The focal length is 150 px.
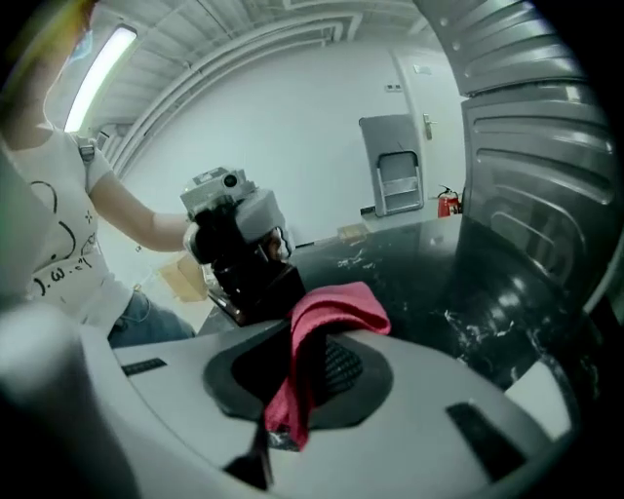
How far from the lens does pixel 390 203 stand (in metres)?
1.541

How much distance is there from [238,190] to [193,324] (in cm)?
206.0

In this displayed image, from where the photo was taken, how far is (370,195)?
1.696 metres

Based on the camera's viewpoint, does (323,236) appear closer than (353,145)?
No

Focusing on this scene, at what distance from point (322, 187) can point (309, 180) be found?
174 mm

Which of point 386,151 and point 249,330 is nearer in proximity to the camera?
point 249,330

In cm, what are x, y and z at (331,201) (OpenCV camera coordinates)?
(35.8, -60.4, 177.3)

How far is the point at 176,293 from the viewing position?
5.740 feet

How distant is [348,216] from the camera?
185.0 cm

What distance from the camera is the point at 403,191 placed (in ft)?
4.788

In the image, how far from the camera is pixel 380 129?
1185mm

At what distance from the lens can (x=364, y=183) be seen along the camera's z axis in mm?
1639

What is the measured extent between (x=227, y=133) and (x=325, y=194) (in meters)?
1.451

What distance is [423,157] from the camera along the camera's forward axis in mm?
1331

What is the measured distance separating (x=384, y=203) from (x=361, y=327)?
1808 millimetres

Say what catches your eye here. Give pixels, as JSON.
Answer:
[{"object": "dispenser", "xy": [248, 279]}]

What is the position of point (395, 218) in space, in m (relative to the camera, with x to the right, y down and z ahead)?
(1.051, -0.352, 1.508)
